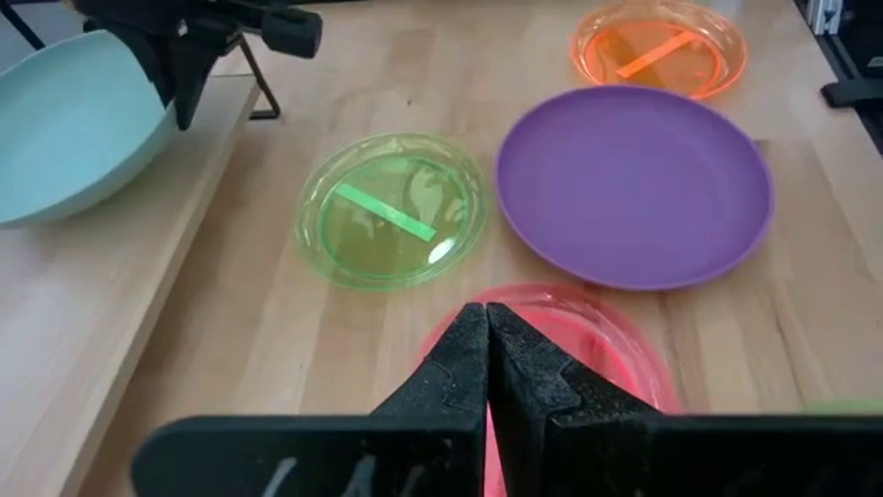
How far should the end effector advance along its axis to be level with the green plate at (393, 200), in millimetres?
266 mm
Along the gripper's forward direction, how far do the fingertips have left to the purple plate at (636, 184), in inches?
9.7 in
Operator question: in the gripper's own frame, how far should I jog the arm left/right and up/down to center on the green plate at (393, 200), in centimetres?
left 5.3 cm, down 3.1 cm
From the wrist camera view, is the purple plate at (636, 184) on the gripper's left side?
no
